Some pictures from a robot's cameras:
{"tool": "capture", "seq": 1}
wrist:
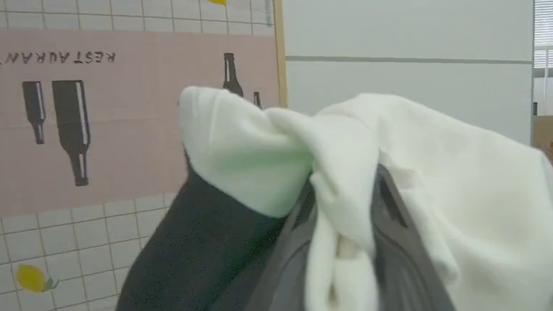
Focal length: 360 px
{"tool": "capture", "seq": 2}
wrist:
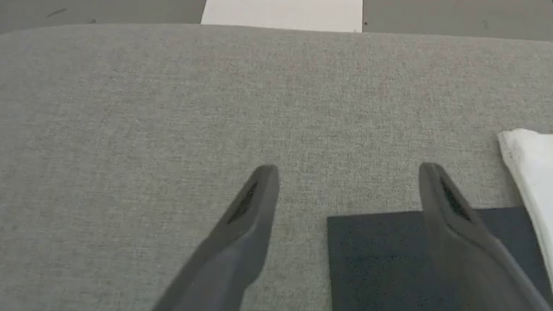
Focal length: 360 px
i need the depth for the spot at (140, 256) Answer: about 16.1 cm
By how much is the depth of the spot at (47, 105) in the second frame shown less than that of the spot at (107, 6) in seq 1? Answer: 41.3 cm
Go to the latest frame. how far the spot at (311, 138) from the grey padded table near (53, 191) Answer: about 12.1 cm
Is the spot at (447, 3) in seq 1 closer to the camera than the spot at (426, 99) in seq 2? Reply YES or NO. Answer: NO
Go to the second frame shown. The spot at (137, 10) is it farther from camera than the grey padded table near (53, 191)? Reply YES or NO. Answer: YES
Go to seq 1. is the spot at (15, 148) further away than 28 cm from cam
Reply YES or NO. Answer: YES
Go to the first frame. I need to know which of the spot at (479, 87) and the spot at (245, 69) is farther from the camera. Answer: the spot at (479, 87)
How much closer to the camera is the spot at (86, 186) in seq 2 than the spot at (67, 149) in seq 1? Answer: 44.8 cm
